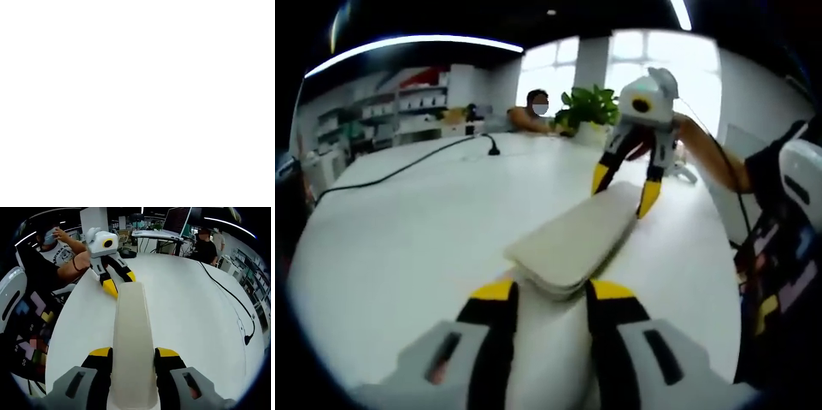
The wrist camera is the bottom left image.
the depth at the case located at (131, 334)?
1) 57 millimetres 2) 121 millimetres 3) 13 millimetres 4) 27 millimetres
-> 2)
What's the z-distance of the spot at (173, 237) from the camera?
1) 298 millimetres 2) 153 millimetres
-> 1)
what is distance of the spot at (59, 318) to the camera
1) 382 millimetres 2) 177 millimetres 3) 823 millimetres
-> 2)
Answer this for the image: the spot at (145, 349) closer to the camera than the spot at (104, 280)?
1) No 2) Yes
-> 2)
